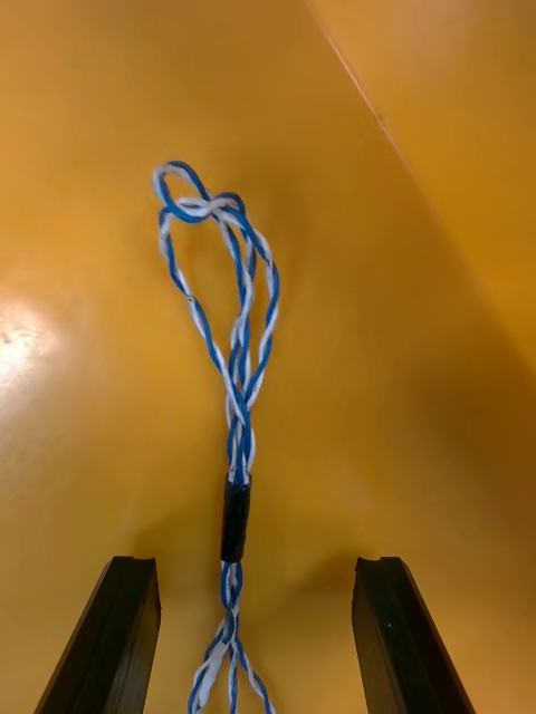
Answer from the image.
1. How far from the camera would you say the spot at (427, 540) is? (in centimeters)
10.7 centimeters.
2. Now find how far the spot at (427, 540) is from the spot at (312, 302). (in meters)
0.066 meters.
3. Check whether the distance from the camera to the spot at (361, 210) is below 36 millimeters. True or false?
False.
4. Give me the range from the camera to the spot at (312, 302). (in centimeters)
9.2 centimeters.
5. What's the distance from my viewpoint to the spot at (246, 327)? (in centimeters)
8.9 centimeters.
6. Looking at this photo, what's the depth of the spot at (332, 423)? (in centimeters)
9.8 centimeters.
